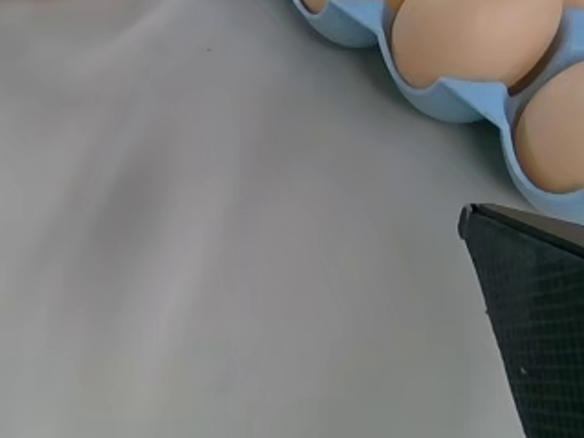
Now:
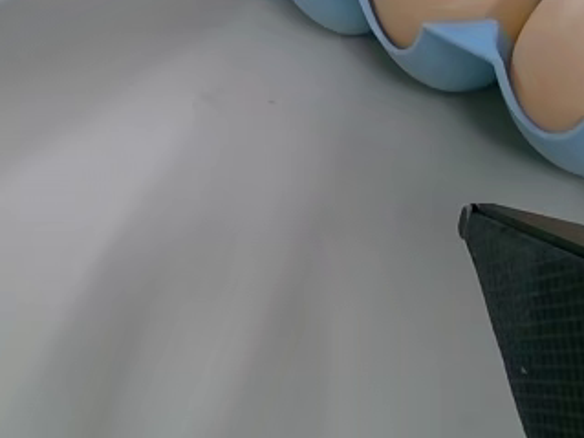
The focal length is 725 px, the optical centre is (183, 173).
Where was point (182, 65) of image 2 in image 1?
[133, 13]
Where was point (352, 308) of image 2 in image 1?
[262, 217]
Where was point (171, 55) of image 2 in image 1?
[123, 4]
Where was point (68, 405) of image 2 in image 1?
[48, 287]
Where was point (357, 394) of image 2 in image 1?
[262, 278]
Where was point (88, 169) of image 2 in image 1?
[55, 102]
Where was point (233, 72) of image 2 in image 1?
[176, 21]
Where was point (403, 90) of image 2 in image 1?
[314, 44]
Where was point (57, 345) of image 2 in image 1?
[37, 243]
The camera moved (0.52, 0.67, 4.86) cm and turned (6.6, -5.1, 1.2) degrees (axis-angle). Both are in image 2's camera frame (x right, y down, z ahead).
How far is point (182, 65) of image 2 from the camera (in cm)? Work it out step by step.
Same point in image 1: (133, 13)
Lens distortion: small
Without the rotation = (133, 13) rotated by (-6.6, 5.1, -1.2) degrees = (196, 99)
Shift in y = 99 - 65 = 34 px
Pixels from centre = 99 - 173 = -74 px
Depth = (focal length · move down - pixels from centre · move ahead) / shift = (725 · 0.67 - (-74) · 4.86) / 34 = (485.75 - (-359.64)) / 34 = 845.39 / 34 = 24.9 cm
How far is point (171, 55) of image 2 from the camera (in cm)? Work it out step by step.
Same point in image 1: (123, 4)
Lens distortion: small
Without the rotation = (123, 4) rotated by (-6.6, 5.1, -1.2) degrees = (186, 91)
Shift in y = 91 - 55 = 36 px
Pixels from centre = 91 - 173 = -82 px
Depth = (focal length · move down - pixels from centre · move ahead) / shift = (725 · 0.67 - (-82) · 4.86) / 36 = (485.75 - (-398.52)) / 36 = 884.27 / 36 = 24.6 cm
